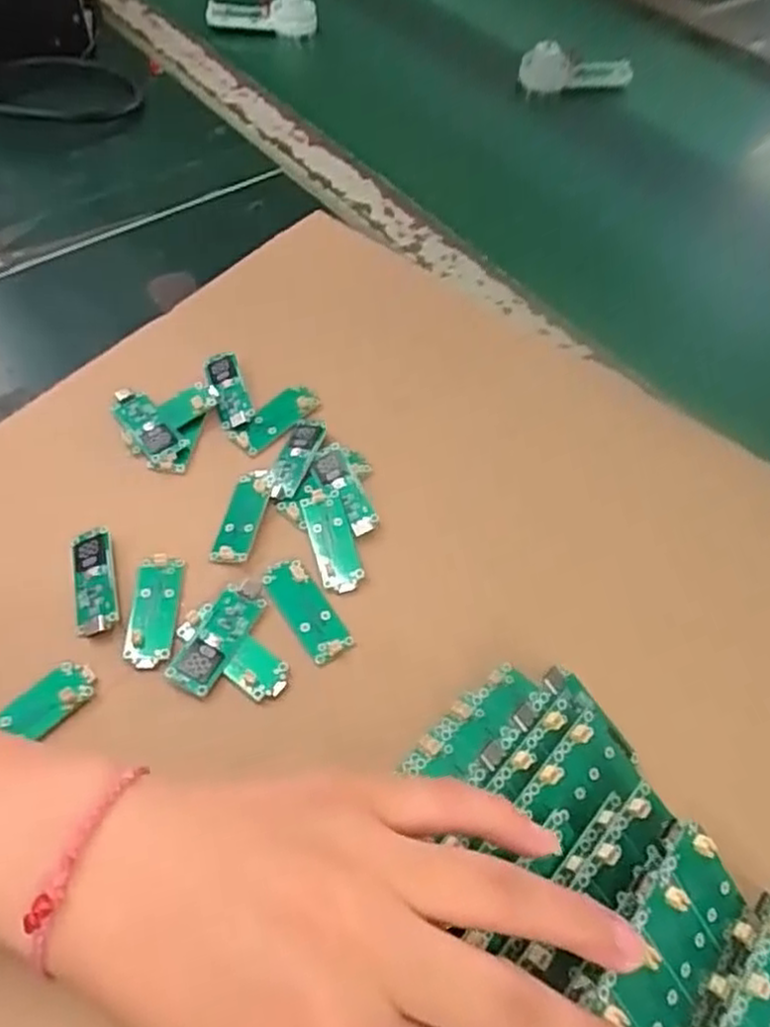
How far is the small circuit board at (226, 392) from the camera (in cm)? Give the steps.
Endpoints: (216, 354), (241, 428)
Real size ≈ 4.0 cm
Apparent size = √((241 - 216)² + (428 - 354)²) = 78 px
Focal length ≈ 720 px
Distance = focal length × real size / apparent size = 720 × 4.0 / 78 = 36.9 cm
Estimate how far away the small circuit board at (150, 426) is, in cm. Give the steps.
Endpoints: (113, 395), (182, 472)
Real size ≈ 5.1 cm
Apparent size = √((182 - 113)² + (472 - 395)²) = 103 px
Distance = focal length × real size / apparent size = 720 × 5.1 / 103 = 35.7 cm
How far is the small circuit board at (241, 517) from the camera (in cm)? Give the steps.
Endpoints: (260, 470), (226, 564)
Real size ≈ 4.6 cm
Apparent size = √((260 - 226)² + (564 - 470)²) = 100 px
Distance = focal length × real size / apparent size = 720 × 4.6 / 100 = 33.1 cm
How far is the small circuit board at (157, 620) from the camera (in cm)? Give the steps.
Endpoints: (164, 557), (144, 670)
Real size ≈ 4.9 cm
Apparent size = √((164 - 144)² + (670 - 557)²) = 115 px
Distance = focal length × real size / apparent size = 720 × 4.9 / 115 = 30.7 cm
